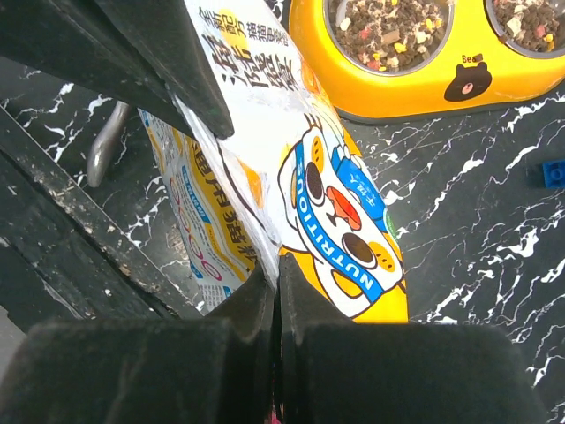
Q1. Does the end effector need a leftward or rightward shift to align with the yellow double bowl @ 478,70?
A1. right

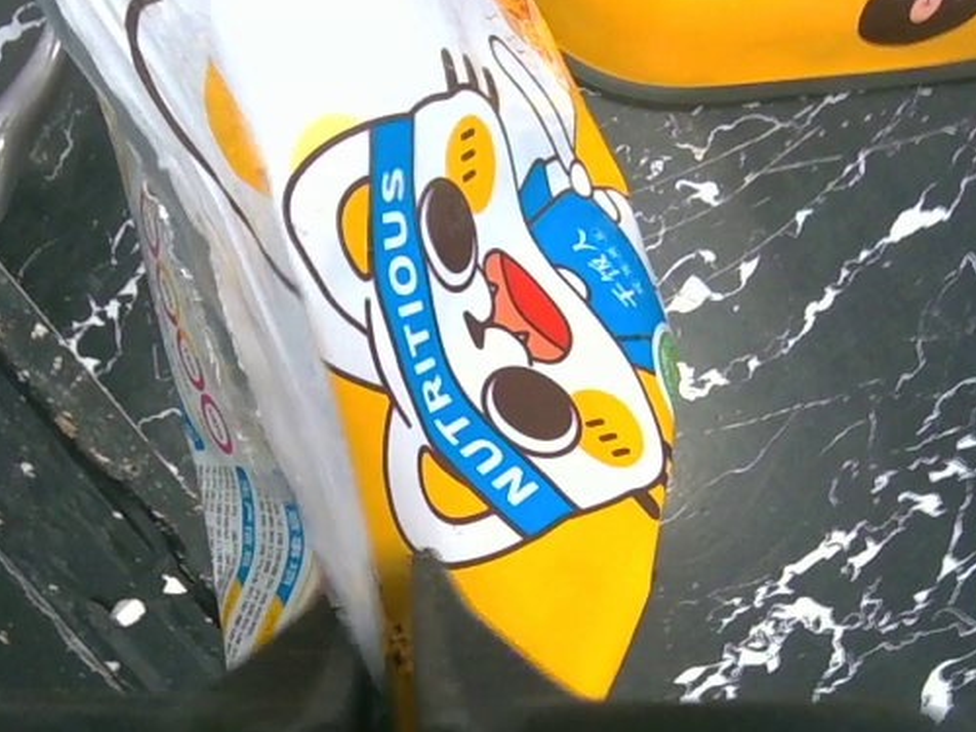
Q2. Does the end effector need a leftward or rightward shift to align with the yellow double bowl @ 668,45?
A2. right

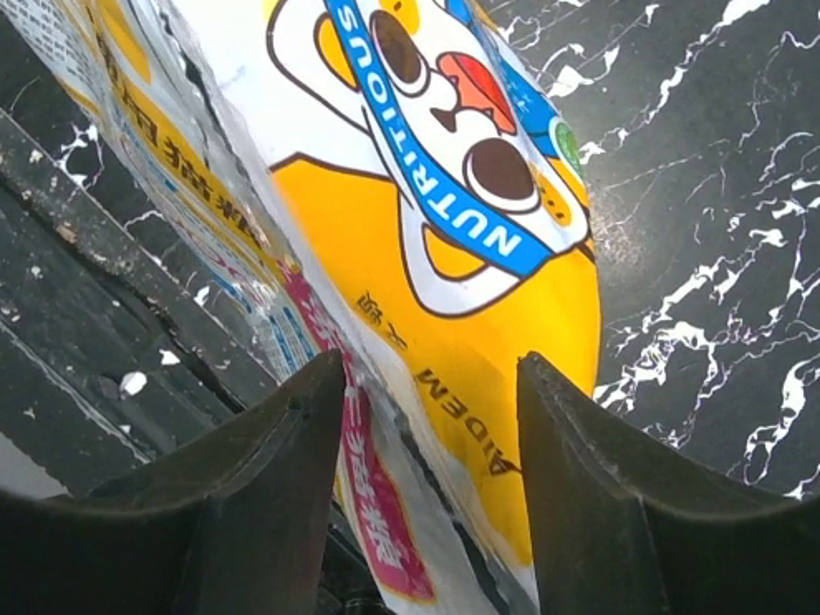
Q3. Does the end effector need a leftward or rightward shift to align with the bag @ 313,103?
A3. left

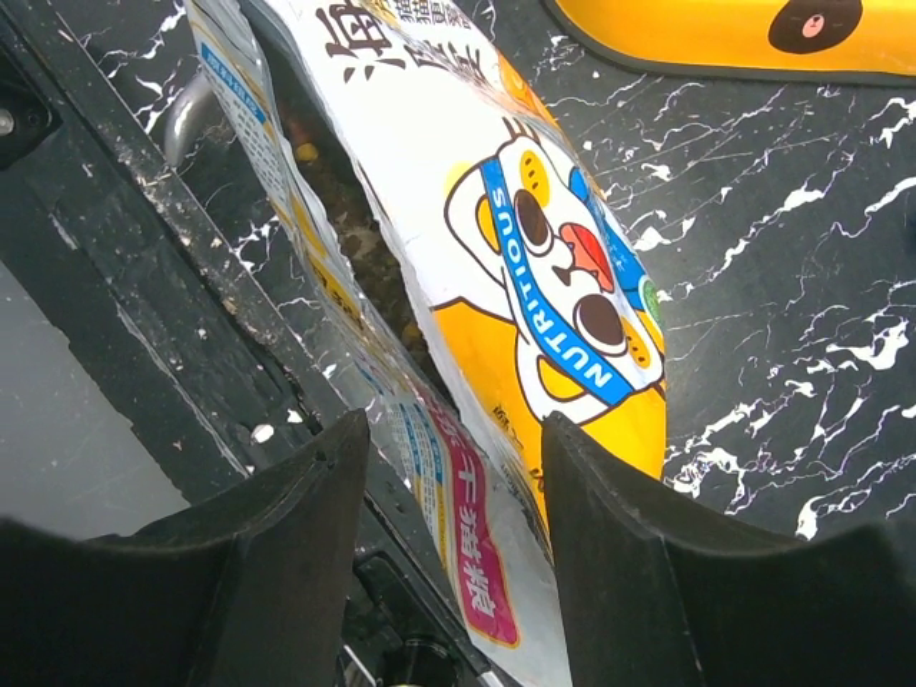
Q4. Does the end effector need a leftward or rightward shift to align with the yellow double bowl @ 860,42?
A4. right

